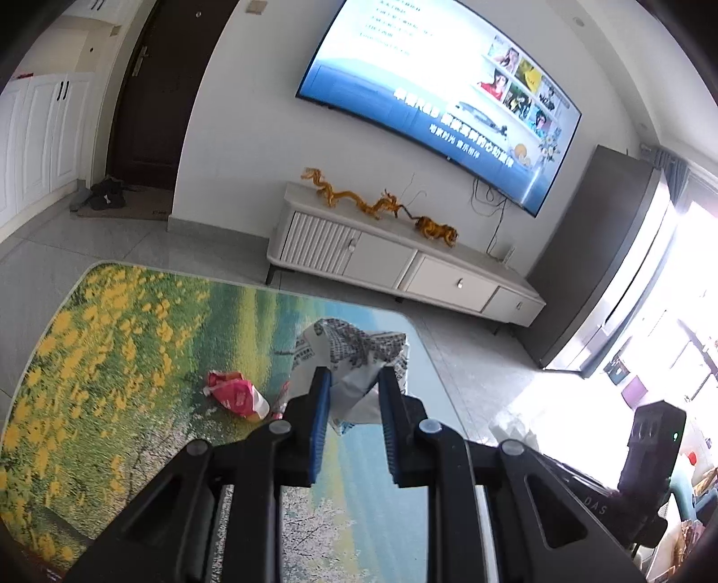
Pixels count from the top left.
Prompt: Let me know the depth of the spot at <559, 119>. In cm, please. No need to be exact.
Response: 105 centimeters

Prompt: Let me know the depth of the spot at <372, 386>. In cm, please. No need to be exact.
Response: 12 centimeters

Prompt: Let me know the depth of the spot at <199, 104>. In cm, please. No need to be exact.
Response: 89 centimeters

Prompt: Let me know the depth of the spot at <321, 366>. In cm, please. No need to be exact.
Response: 12 centimeters

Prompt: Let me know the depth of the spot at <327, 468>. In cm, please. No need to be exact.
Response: 24 centimeters

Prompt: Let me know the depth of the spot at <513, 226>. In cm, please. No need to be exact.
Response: 158 centimeters

